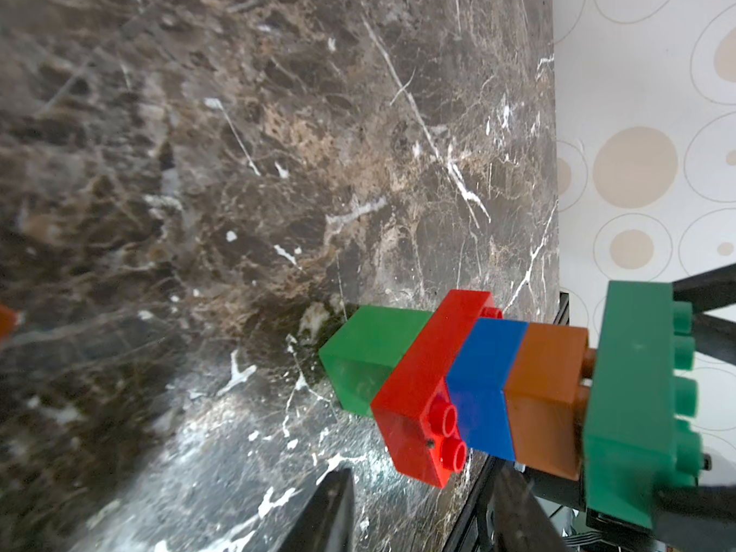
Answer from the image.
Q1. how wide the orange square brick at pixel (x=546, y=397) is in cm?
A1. 2.1

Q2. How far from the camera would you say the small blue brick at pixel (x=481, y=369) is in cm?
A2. 11.5

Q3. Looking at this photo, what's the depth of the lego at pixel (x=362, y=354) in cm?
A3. 13.9

